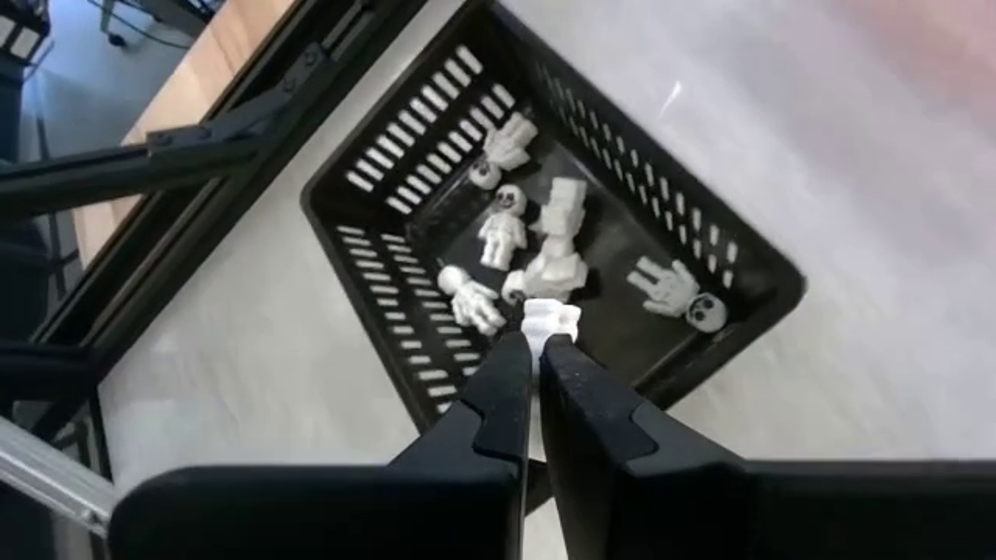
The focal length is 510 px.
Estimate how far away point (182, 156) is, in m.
0.28
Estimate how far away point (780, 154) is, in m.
0.18
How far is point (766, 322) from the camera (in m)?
0.12
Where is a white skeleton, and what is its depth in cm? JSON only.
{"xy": [503, 231], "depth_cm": 21.0}
